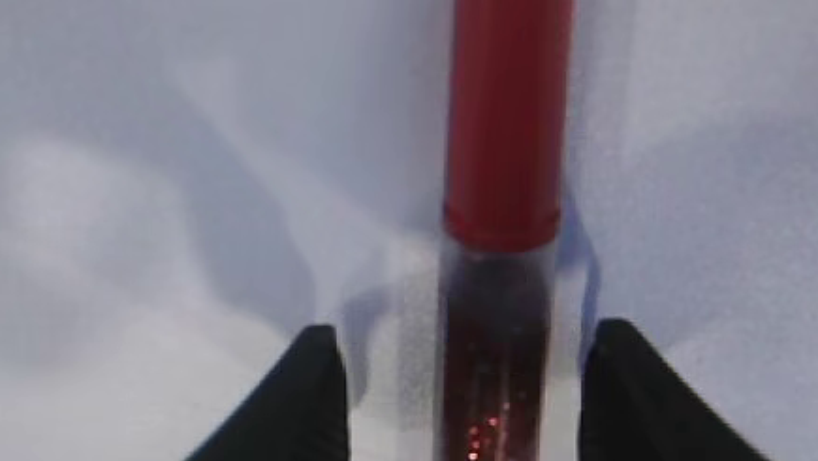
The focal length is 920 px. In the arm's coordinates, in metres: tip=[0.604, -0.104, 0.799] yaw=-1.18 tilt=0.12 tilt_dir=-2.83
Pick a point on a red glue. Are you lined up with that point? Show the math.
Red glue: at (499, 362)
Where the gripper would land: (460, 350)
Offset right in the image ≈ 0.005 m
Offset up in the image ≈ 0.006 m
Image right, in the arm's axes = (cos(yaw), sin(yaw)) = (cos(-1.18), sin(-1.18)) = (0.381, -0.925)
Image up, in the arm's axes = (-sin(yaw), cos(yaw)) = (0.925, 0.381)
Move = offset right × image right + offset up × image up = 0.005 × (0.381, -0.925) + 0.006 × (0.925, 0.381) = (0.007, -0.002) m
Goal = tip + move = (0.604, -0.104) + (0.007, -0.002) = (0.611, -0.106) m
Length of the move = √(0.007² + (-0.002)²) = 0.007 m
Lined up (within 0.02 m)? 0.007 < 0.02, so yes
